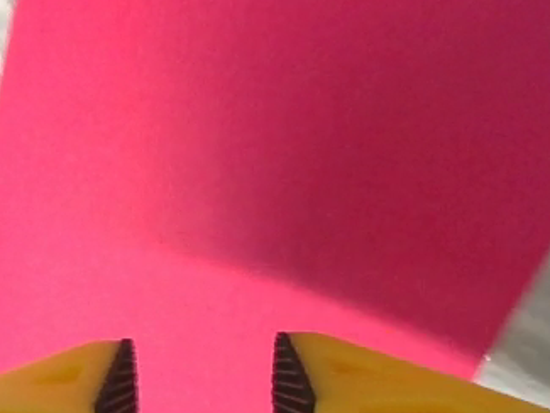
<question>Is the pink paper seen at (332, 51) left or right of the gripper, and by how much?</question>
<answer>1.9 centimeters right.</answer>
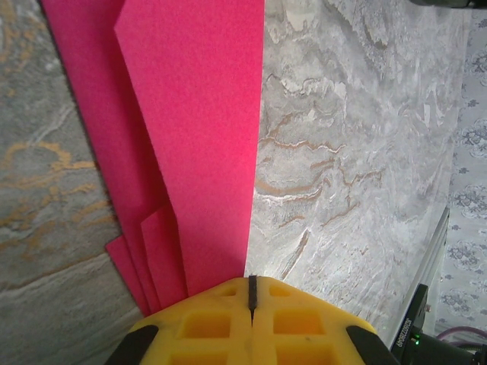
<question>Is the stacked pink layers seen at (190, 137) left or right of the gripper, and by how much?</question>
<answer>1.4 centimeters left.</answer>
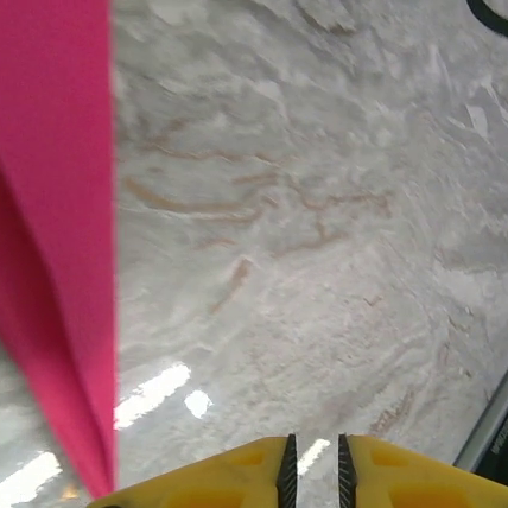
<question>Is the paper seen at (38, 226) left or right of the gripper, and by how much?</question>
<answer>6.9 centimeters left.</answer>
